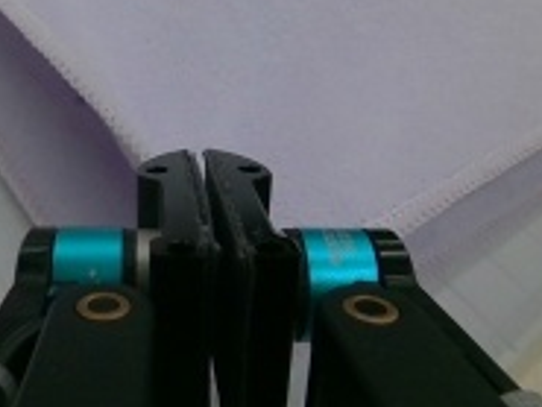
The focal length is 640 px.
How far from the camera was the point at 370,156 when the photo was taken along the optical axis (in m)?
0.200

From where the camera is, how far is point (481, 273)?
0.187 metres

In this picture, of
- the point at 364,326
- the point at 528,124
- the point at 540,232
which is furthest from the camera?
the point at 528,124

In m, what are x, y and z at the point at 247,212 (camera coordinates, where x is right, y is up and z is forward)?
(-0.004, -0.001, 0.090)

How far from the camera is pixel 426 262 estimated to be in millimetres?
183

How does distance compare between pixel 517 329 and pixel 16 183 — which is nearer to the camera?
pixel 16 183

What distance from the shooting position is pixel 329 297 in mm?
79

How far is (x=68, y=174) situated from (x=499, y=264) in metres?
0.120

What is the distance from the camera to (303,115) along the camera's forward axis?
0.202m

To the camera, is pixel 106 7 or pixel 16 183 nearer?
pixel 16 183

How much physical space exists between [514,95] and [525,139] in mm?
25

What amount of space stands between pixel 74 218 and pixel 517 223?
131 millimetres

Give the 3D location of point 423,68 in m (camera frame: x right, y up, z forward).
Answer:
(0.053, 0.049, 0.243)

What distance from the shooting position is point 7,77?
0.170m

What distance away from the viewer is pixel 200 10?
22.4cm

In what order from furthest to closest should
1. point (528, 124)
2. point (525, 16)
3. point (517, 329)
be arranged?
point (525, 16)
point (528, 124)
point (517, 329)

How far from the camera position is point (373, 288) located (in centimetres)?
8.2

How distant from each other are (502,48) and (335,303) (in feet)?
0.726

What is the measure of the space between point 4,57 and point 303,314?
13.4 cm

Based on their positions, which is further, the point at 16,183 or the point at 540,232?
the point at 540,232

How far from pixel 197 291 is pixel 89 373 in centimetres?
2.3

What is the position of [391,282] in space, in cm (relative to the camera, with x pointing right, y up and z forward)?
(1.5, -1.0, 8.7)

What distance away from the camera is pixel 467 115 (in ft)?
0.762
